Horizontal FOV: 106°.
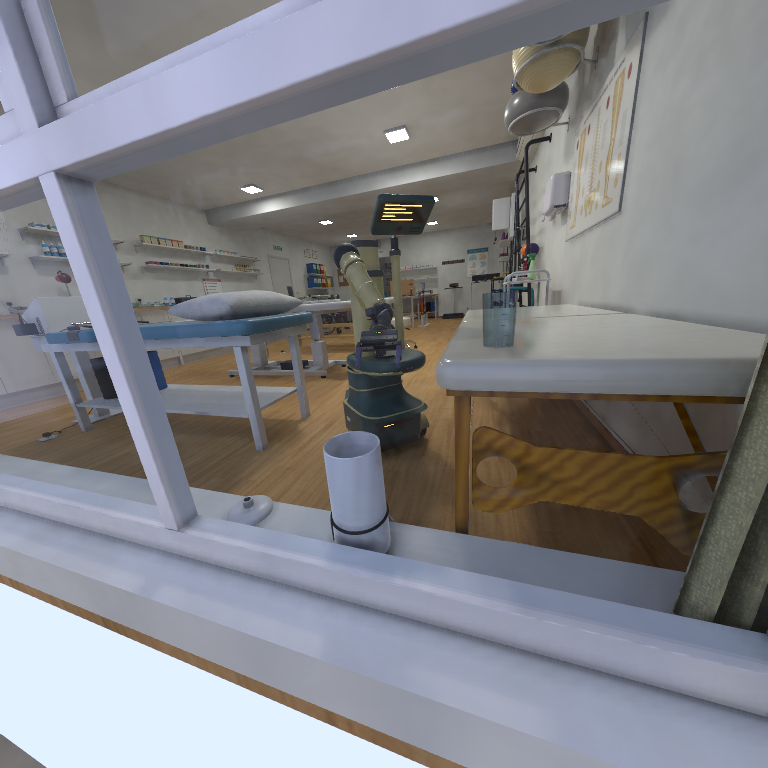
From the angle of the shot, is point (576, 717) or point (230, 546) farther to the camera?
point (230, 546)

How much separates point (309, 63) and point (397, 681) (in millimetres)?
918

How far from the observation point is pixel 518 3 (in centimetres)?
28.4

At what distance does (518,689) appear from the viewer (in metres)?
0.471

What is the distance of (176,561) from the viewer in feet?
2.517

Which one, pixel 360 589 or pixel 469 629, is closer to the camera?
pixel 469 629

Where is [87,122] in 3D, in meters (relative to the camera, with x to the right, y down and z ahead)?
(-0.485, -0.427, 0.471)

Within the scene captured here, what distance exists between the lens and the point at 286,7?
1.220 ft

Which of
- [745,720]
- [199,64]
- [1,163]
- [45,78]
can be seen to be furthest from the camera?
[1,163]

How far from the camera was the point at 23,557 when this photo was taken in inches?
33.20

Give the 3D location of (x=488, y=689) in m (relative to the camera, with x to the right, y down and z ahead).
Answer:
(0.172, 0.502, 0.473)

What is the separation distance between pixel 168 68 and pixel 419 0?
1.311ft

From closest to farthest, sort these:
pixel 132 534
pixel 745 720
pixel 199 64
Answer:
pixel 199 64, pixel 745 720, pixel 132 534

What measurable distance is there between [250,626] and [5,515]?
1.134 meters

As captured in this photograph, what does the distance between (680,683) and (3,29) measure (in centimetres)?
149.9

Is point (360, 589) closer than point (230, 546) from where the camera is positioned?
Yes

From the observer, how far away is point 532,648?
51.3 centimetres

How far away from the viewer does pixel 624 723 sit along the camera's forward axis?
426mm

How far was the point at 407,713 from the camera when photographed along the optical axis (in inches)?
19.61

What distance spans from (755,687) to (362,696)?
59.7 centimetres

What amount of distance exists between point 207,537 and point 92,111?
2.842 ft

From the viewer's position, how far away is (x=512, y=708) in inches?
17.71

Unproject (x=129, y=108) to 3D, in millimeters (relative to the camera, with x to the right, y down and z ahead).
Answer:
(-390, -422, 441)
